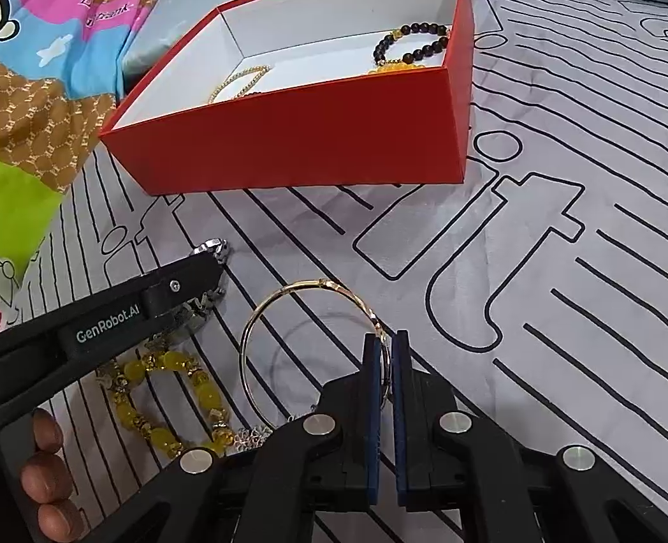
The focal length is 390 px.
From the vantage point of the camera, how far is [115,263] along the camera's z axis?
9.73 inches

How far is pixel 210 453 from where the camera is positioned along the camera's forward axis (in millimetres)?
72

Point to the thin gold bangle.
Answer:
(283, 325)

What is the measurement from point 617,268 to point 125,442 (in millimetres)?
253

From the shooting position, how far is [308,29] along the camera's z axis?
303mm

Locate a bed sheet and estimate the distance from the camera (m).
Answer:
[640, 267], 0.128 m

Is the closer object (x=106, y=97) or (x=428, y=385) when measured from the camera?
(x=428, y=385)

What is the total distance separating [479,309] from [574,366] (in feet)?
0.147

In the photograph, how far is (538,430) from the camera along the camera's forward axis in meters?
0.119

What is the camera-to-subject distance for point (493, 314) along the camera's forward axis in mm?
146

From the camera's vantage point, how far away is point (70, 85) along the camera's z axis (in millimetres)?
420

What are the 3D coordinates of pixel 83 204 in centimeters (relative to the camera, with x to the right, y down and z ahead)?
(-23.6, -5.7, 31.1)

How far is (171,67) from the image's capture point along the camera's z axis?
270mm

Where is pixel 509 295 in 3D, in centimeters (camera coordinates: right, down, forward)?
(7.0, 1.0, 14.8)

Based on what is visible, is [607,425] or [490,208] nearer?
[607,425]

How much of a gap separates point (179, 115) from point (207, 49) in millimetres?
170

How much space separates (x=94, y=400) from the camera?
7.85 inches

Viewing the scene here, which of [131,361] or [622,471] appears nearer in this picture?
[622,471]

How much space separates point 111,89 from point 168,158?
31.9cm
